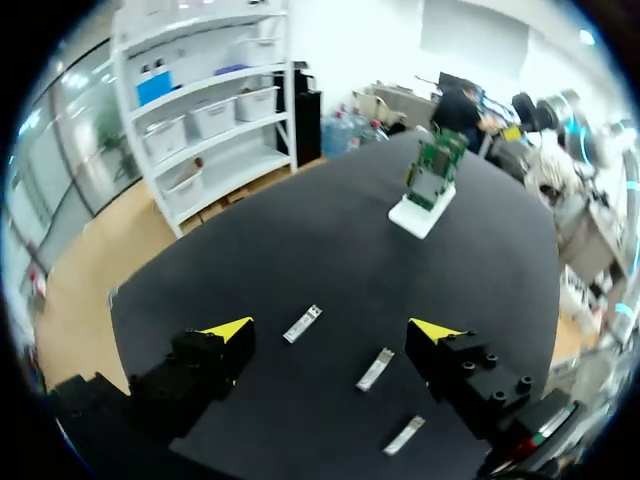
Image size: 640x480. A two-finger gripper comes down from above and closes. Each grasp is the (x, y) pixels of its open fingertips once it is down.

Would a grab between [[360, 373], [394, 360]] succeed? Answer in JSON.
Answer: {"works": false, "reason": "slips"}

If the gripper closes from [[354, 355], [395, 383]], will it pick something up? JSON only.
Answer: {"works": true}

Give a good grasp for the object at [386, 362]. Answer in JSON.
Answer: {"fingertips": [[362, 360], [387, 377]]}

